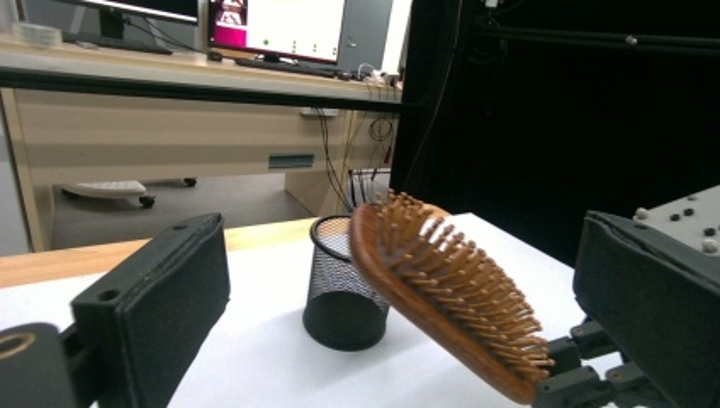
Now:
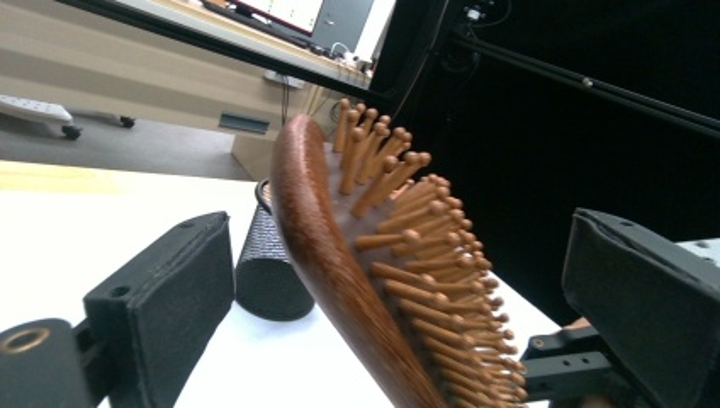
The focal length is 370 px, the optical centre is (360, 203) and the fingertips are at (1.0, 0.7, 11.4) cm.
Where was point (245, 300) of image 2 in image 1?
[319, 334]
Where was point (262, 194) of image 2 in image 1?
[316, 234]
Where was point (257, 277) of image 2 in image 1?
[327, 312]
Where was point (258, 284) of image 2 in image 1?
[329, 318]
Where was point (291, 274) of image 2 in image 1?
[358, 303]
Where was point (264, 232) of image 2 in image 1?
[325, 269]
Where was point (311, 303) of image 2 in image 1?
[382, 329]
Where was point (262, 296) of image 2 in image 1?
[334, 329]
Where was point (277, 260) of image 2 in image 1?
[343, 292]
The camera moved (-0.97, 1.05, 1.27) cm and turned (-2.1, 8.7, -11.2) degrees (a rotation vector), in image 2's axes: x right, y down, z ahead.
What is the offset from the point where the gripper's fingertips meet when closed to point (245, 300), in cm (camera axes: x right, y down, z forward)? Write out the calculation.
Same point in image 1: (319, 334)
Lens distortion: small
With the camera's turn undone = (319, 334) rotated by (2.1, -8.7, 11.2) degrees = (238, 307)
Disparity in x = 238 - 245 = -7 px, too small to triangulate
Depth ~ 31.5 cm
Right of the camera = (x - centre x) * depth / focal length = (245 - 360) * 31.5 / 370 = -9.8 cm
Down from the camera = (y - centre y) * depth / focal length = (300 - 203) * 31.5 / 370 = 8.3 cm
From the fingertips = (right, down, depth) - fingertips = (-9.8, 8.3, 31.5) - (1.0, 0.7, 11.4) = (-10.8, 7.6, 20.1) cm
Between the fingers? no
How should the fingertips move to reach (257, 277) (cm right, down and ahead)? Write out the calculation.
Same point in image 1: (327, 312)
Lens distortion: small
With the camera's turn undone = (327, 312) rotated by (2.1, -8.7, 11.2) degrees = (250, 286)
Disparity in y = 286 - 277 = 9 px, too small to triangulate
Depth ~ 30.6 cm
Right of the camera = (x - centre x) * depth / focal length = (257 - 360) * 30.6 / 370 = -8.5 cm
Down from the camera = (y - centre y) * depth / focal length = (277 - 203) * 30.6 / 370 = 6.1 cm
From the fingertips = (right, down, depth) - fingertips = (-8.5, 6.1, 30.6) - (1.0, 0.7, 11.4) = (-9.5, 5.4, 19.2) cm
Between the fingers? no
